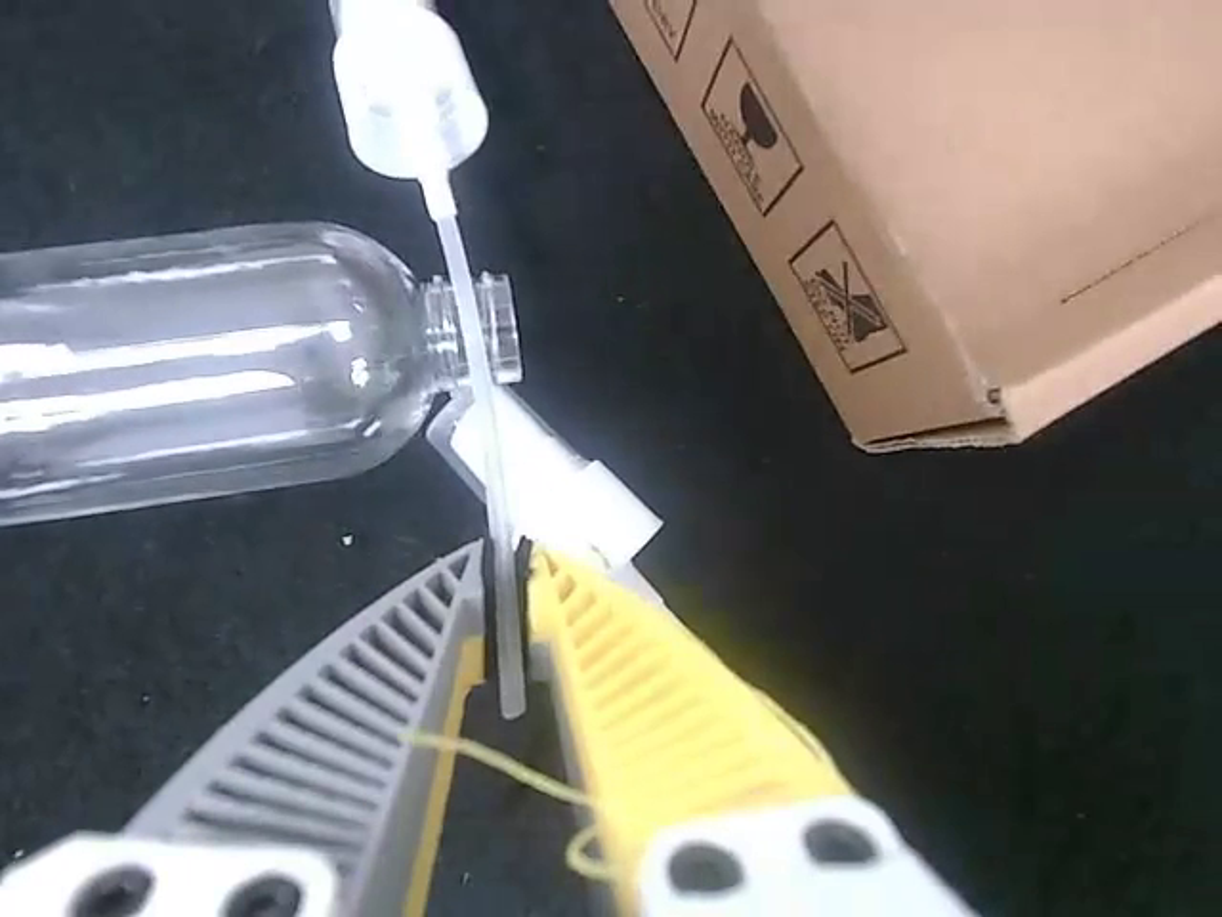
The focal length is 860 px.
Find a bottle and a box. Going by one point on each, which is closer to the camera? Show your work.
Bottle: pixel (252, 358), depth ~ 13.3 cm
Box: pixel (969, 190), depth ~ 16.9 cm
Depths: 13.3 < 16.9
Closer: bottle
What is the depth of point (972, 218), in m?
0.17
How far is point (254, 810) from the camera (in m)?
0.08
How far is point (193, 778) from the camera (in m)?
0.08
